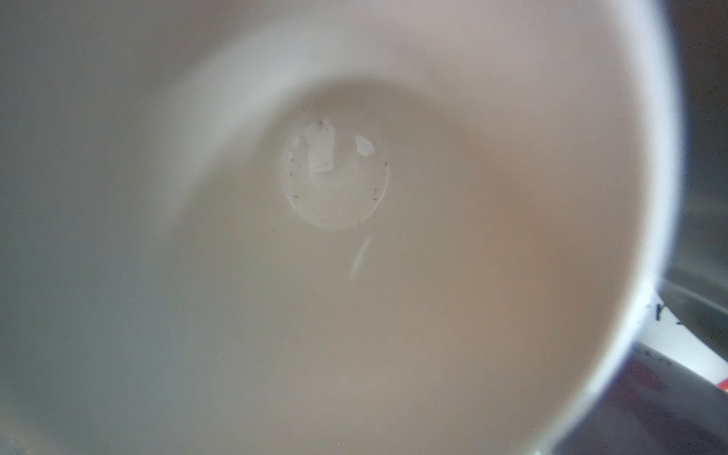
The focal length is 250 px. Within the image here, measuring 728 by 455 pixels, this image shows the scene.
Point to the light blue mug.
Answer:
(334,177)

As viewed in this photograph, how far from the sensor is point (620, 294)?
44mm

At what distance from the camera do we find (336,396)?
0.224 ft

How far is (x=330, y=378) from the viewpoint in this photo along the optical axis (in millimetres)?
71

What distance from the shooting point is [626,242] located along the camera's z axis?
46mm

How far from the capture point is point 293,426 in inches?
2.42

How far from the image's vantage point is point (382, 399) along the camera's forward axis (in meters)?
0.073

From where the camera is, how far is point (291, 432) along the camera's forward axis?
0.198ft

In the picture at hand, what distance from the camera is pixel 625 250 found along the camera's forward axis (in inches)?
1.80
